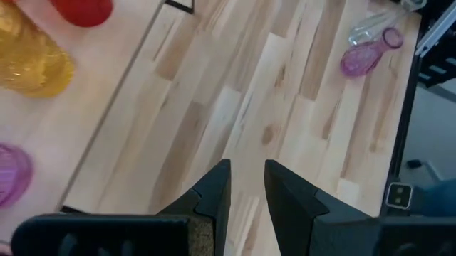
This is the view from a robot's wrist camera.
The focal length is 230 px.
Operator: If someone looks at a mirrored copy of this photo, which side, right or left, should they search for the ribbed pink vase at (16, 169)?
Robot: Right
Operator: Suppose the image were accidentally flipped horizontally. Would the red vase at (86, 13) then show up to the left or right of the ribbed pink vase at (16, 169)?
Robot: Left
Operator: For a grab at the centre of this view, which way should the robot correct to get the yellow vase at (37, 67), right or left?
Robot: Left
